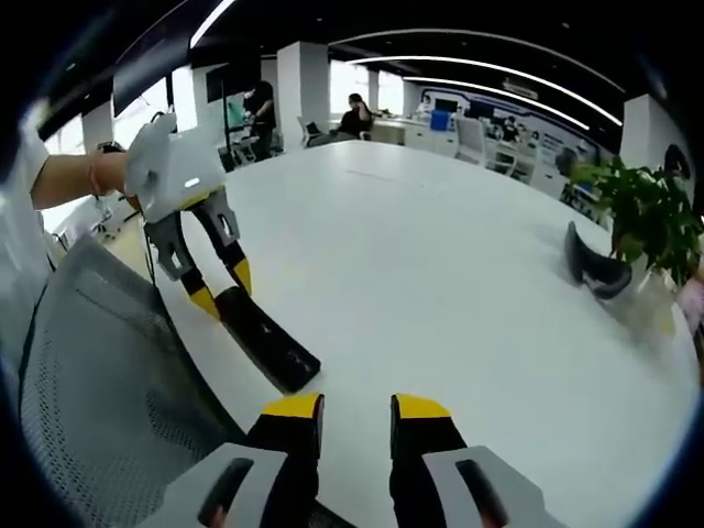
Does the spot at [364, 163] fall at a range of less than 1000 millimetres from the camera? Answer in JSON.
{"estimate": true}
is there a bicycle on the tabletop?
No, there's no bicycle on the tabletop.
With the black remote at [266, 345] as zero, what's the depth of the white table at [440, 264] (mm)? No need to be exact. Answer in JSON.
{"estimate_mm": 108}
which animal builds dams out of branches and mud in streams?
Beavers build dams from branches and mud.
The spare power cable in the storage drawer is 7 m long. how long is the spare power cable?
7 m
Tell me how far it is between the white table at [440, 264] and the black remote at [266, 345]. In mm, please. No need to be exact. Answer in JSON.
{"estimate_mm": 242}
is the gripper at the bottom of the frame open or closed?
It's open, with a clear gap between the two jaws.
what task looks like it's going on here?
handling a dark object at the table
